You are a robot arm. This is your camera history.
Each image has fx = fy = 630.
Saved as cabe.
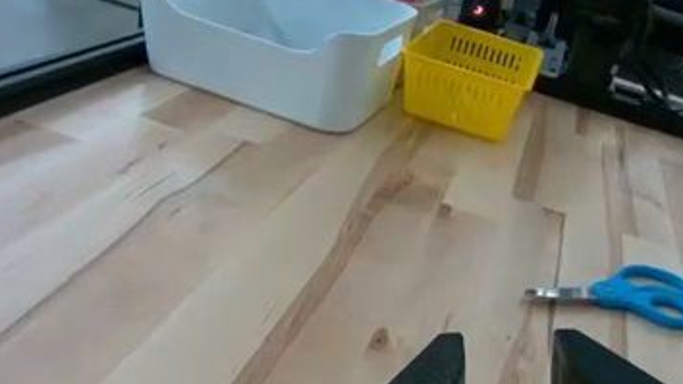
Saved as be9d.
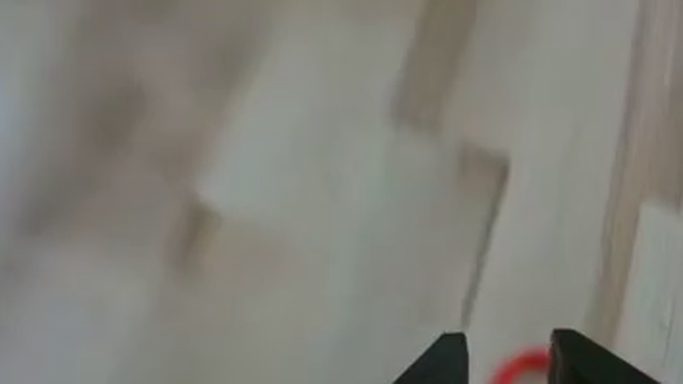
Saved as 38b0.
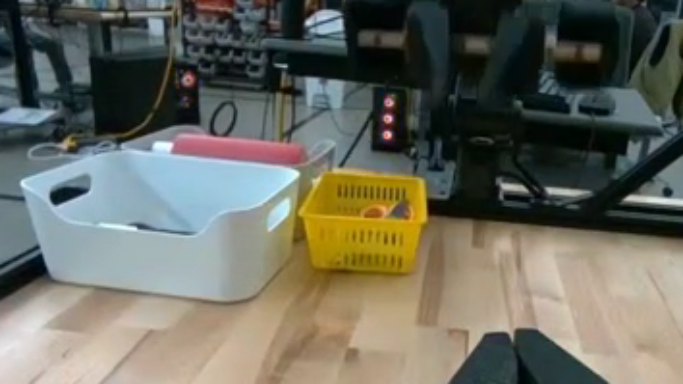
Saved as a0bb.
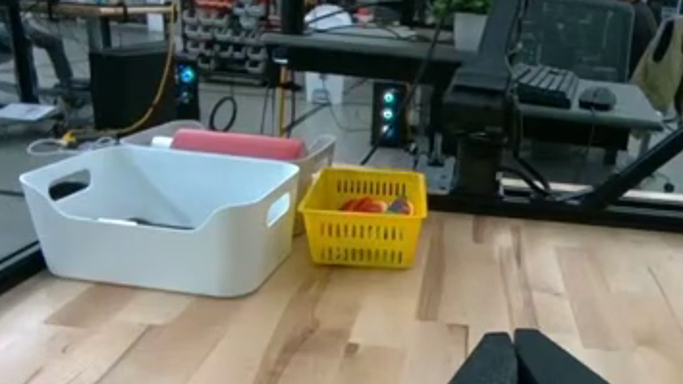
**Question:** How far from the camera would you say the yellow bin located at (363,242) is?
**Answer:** 22.5 in

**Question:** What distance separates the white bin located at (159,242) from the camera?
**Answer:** 20.2 in

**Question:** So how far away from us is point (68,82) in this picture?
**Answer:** 162.7 in

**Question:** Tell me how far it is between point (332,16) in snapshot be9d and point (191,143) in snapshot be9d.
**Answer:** 2.5 in

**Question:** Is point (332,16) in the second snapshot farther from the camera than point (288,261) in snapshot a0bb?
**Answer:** no

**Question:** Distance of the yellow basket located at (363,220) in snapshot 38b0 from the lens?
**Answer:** 22.1 in

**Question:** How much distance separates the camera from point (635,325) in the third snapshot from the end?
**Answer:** 6.8 in

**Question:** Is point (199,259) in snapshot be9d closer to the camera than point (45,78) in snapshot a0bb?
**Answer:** yes

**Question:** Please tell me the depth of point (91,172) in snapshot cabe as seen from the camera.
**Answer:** 15.7 in

